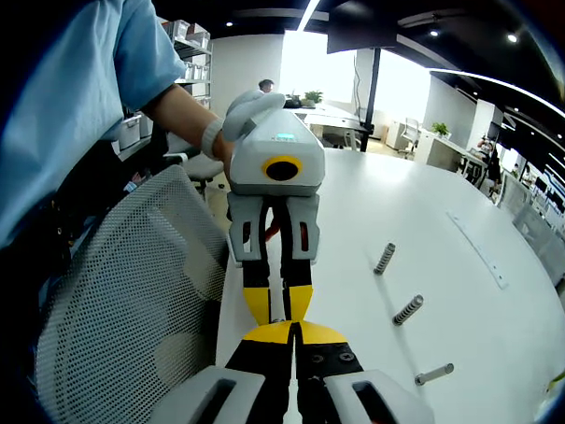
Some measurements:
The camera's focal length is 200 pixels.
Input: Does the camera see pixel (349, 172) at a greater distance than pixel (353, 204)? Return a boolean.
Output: True
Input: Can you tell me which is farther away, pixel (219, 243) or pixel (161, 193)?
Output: Pixel (219, 243)
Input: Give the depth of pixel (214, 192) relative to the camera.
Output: 2.019 m
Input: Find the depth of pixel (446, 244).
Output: 0.331 m
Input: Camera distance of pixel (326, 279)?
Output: 0.265 m
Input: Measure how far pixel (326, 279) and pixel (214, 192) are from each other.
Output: 1.946 m
